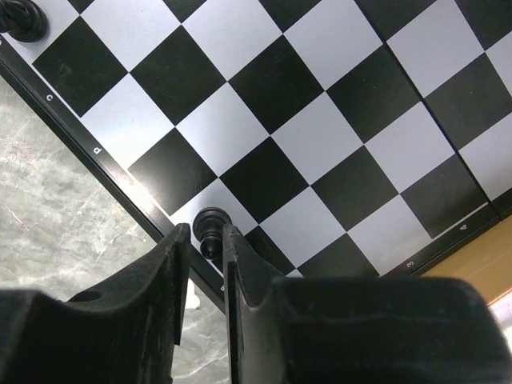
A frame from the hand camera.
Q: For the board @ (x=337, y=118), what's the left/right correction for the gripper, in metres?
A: Right by 0.060 meters
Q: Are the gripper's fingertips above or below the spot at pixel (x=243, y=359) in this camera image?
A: Above
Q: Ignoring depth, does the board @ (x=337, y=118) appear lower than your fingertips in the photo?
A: No
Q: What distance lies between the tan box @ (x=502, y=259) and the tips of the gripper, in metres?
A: ~0.137 meters
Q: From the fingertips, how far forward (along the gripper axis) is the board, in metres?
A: ~0.048 meters
